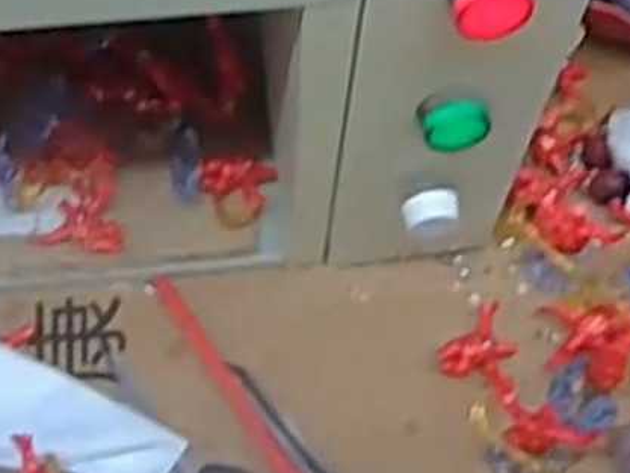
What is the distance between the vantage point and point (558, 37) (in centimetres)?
46.6

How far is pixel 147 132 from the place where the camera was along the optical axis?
609 millimetres

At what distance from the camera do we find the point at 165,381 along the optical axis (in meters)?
0.583

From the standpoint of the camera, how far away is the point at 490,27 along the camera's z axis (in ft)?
1.387

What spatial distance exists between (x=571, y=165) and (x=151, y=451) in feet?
0.910

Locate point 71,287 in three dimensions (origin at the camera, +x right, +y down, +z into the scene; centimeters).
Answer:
(-12.9, 2.7, 60.1)

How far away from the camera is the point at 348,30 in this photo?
44.1cm

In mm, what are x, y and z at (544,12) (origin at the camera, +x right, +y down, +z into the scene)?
(85, -83, 447)

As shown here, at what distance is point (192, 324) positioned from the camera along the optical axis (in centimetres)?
60.0

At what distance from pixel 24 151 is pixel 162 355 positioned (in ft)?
0.422

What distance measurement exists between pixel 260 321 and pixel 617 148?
0.676 feet

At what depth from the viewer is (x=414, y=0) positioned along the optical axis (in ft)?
1.400

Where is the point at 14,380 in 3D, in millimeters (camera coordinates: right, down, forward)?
(-154, 73, 577)

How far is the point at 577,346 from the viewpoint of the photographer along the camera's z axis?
59.5cm

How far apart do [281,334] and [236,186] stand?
0.082 meters

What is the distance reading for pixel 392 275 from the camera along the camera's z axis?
62.1cm
